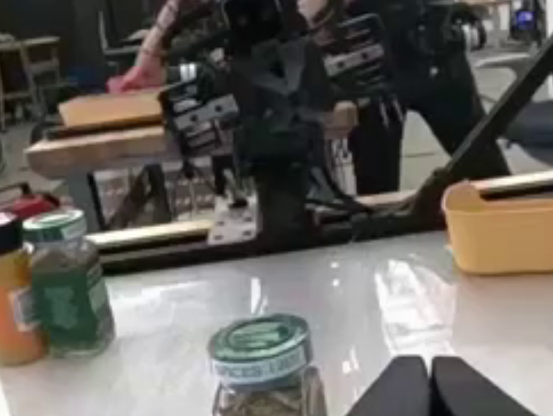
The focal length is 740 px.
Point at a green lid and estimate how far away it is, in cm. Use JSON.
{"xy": [261, 346], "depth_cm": 30.7}
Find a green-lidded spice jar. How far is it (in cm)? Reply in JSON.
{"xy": [69, 289], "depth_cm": 56.5}
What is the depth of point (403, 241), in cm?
75.3
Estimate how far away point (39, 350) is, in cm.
58.3
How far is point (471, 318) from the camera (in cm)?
56.0
